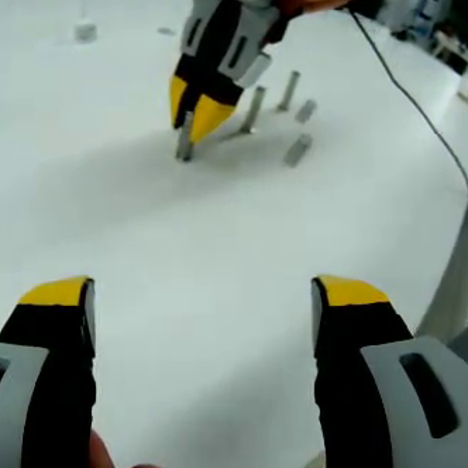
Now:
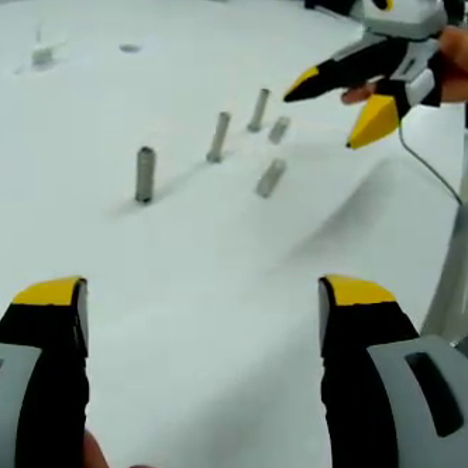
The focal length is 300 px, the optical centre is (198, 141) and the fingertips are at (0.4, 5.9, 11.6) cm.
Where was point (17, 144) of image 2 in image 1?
[55, 108]
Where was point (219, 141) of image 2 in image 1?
[251, 116]
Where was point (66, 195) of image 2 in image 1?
[101, 156]
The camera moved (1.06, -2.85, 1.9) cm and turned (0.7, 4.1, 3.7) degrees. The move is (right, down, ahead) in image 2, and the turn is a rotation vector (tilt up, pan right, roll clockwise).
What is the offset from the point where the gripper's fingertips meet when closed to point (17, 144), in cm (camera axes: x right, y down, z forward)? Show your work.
In image 1: (55, 108)
Lens distortion: too large to triangulate
Estimated depth ~ 28.5 cm
Right of the camera ~ -19.7 cm
Down from the camera ~ 0.4 cm
From the fingertips = (right, down, depth) - fingertips = (-19.7, 0.4, 28.5) - (0.4, 5.9, 11.6) = (-20.1, -5.5, 16.9) cm
Between the fingers? no
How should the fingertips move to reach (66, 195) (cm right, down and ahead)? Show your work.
In image 1: (101, 156)
Lens distortion: too large to triangulate
Estimated depth ~ 25.0 cm
Right of the camera ~ -11.9 cm
Down from the camera ~ 4.9 cm
From the fingertips = (right, down, depth) - fingertips = (-11.9, 4.9, 25.0) - (0.4, 5.9, 11.6) = (-12.3, -1.0, 13.4) cm
Between the fingers? no
